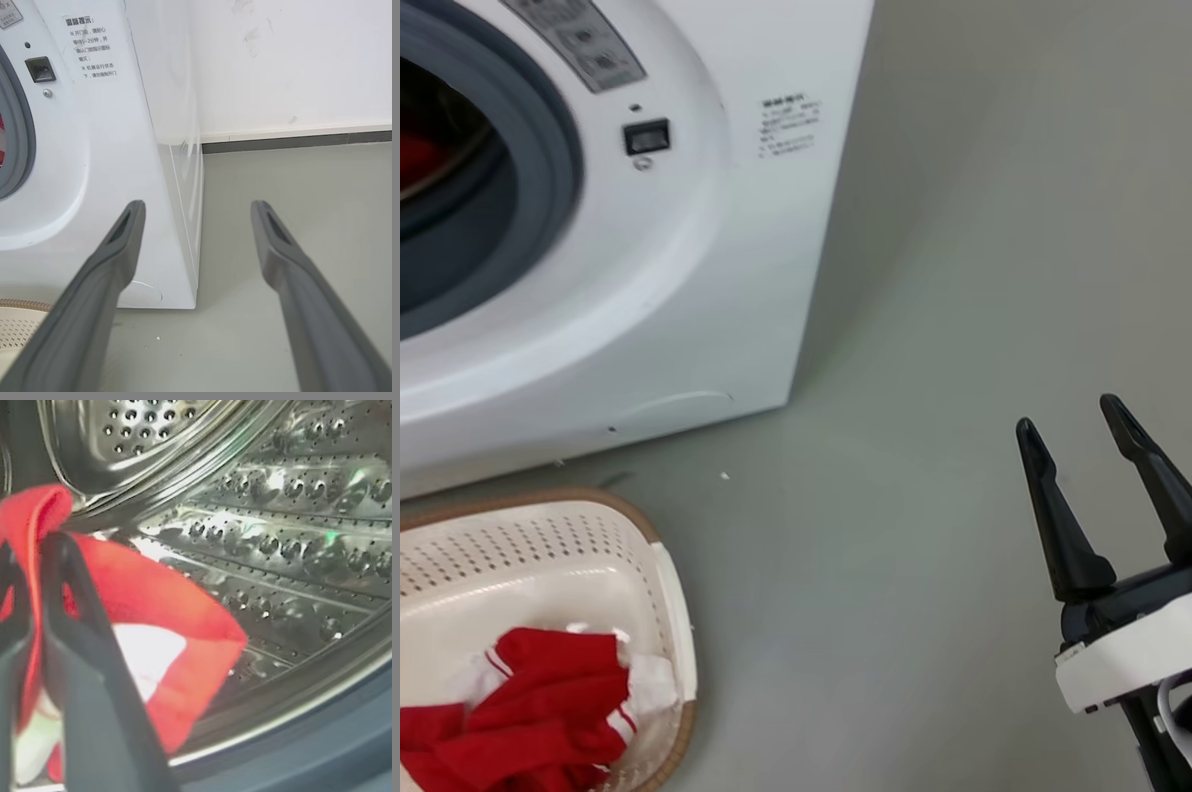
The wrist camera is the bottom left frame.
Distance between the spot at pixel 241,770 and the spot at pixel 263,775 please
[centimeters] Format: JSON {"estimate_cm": 0.8}
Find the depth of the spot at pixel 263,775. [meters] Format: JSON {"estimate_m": 0.224}
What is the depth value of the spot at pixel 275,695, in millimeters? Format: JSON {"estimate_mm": 240}
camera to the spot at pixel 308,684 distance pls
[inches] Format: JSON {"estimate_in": 9.2}
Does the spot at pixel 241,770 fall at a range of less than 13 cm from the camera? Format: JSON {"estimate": false}
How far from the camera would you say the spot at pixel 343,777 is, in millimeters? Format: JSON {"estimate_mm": 210}
